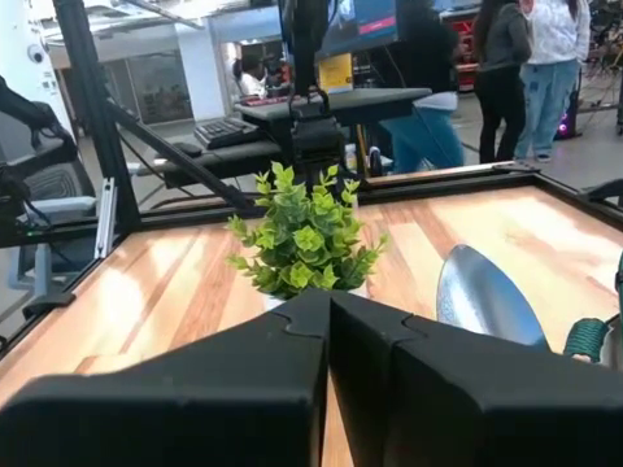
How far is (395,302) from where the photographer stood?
449 mm

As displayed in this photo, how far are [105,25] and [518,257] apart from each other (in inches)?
193.63

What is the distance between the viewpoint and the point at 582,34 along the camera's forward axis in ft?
11.219

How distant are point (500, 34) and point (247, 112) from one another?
2553mm

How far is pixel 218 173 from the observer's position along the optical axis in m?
1.046

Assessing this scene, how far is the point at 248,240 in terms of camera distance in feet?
1.101

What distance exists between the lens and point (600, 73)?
434.8 cm

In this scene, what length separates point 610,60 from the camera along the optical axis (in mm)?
4229

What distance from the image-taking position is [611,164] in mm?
3541

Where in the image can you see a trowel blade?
(492, 301)

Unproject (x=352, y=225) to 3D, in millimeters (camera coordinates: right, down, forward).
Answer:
(31, -6, 332)

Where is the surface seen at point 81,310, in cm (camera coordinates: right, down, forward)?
(-28.8, 9.6, 50.9)

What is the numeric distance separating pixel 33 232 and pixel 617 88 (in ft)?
17.659

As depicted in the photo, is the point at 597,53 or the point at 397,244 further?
the point at 597,53

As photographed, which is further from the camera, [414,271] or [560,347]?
[414,271]

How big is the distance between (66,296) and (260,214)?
0.343 metres

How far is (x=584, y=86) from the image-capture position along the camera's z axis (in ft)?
14.676

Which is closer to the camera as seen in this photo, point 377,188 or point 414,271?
point 414,271
